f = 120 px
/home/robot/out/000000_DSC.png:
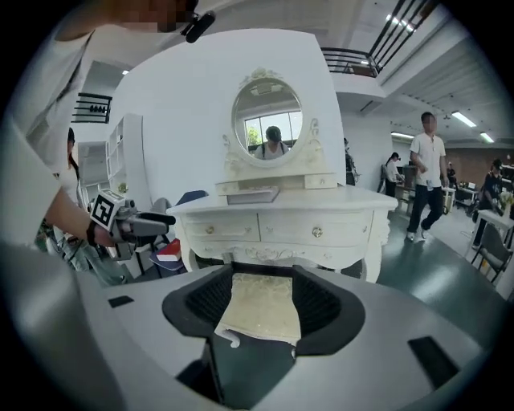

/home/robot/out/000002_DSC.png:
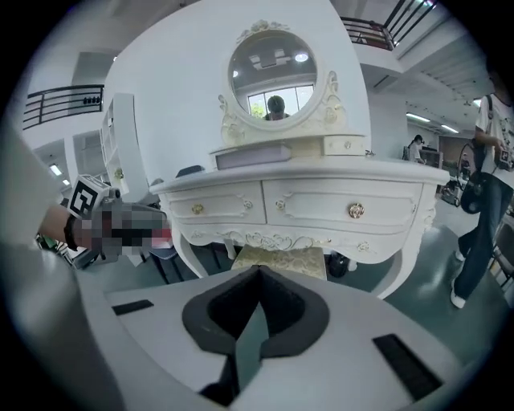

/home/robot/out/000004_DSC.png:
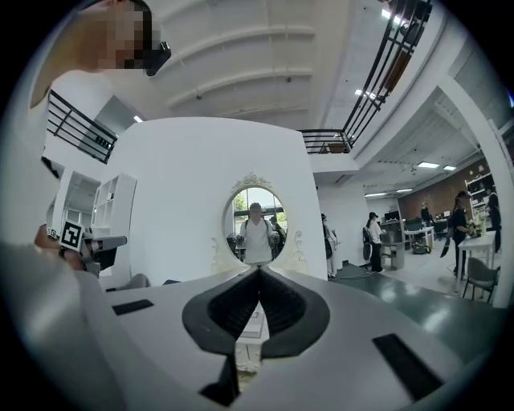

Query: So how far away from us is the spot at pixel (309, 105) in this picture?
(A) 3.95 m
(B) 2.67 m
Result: A
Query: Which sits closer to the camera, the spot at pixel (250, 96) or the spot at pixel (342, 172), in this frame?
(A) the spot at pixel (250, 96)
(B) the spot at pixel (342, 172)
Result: B
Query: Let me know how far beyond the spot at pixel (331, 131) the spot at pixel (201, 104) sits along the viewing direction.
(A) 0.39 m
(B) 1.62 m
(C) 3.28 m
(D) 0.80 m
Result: D
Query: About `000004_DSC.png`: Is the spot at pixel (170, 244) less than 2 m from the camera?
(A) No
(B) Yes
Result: B
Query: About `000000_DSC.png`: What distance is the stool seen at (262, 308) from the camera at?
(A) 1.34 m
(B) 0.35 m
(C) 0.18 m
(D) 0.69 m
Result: B
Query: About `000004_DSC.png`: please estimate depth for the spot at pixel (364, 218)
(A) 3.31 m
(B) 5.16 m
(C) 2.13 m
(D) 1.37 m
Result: A
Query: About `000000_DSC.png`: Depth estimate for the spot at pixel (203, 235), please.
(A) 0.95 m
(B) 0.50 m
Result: B
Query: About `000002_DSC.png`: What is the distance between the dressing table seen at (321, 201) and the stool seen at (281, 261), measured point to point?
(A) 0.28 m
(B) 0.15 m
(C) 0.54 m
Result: A
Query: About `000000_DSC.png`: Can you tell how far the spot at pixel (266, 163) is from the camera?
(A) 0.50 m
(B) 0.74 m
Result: B
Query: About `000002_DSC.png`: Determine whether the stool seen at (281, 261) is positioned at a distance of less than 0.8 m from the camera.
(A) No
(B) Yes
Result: B
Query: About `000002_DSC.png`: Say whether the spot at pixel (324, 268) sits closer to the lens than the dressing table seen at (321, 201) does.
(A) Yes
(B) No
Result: B
